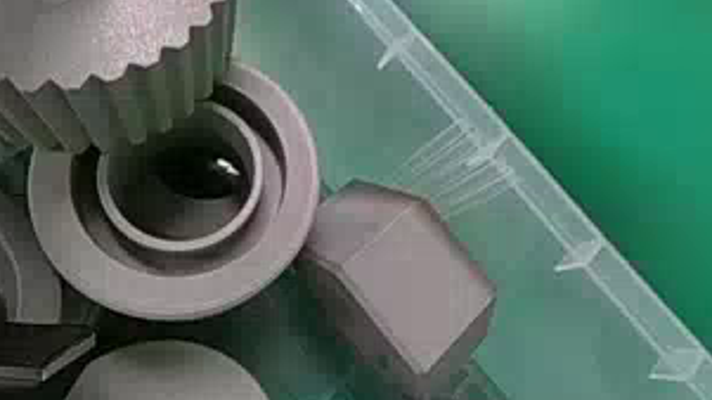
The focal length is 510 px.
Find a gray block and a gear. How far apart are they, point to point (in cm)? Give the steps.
Gray block: pixel (403, 287), depth ≈ 19.7 cm
Gear: pixel (79, 31), depth ≈ 13.8 cm
Difference across the image ≈ 12.9 cm
Depth difference = 19.7 - 13.8 = 5.9 cm
Distance = √(difference across the image² + depth difference²) = √(12.9² + 5.9²) = 14.2 cm
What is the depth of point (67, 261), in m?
0.162
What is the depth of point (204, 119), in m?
0.202
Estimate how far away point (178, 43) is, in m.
0.142
